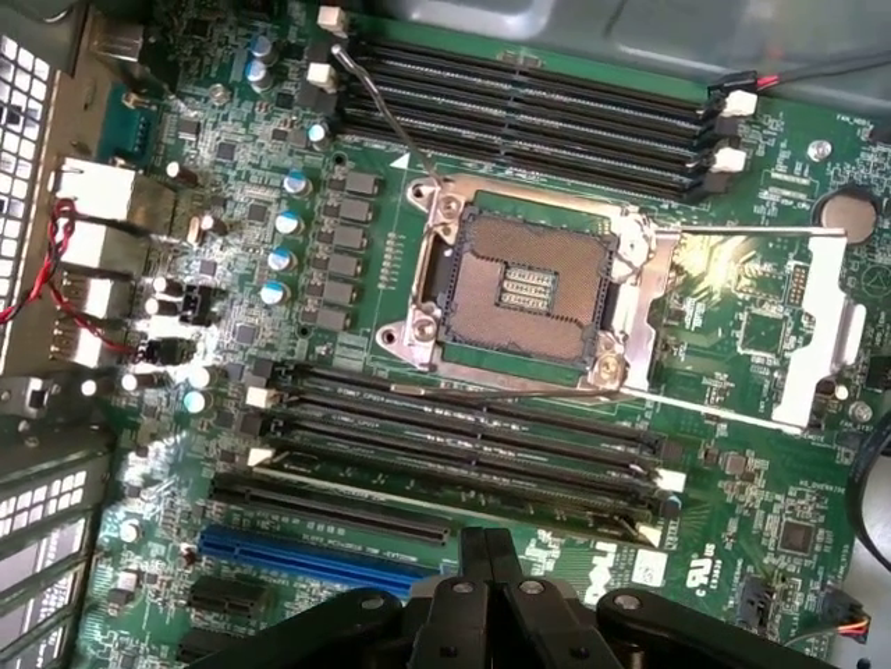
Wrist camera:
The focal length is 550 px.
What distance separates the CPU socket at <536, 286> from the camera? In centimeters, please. approximately 20.8cm
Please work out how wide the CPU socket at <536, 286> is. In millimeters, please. approximately 59mm
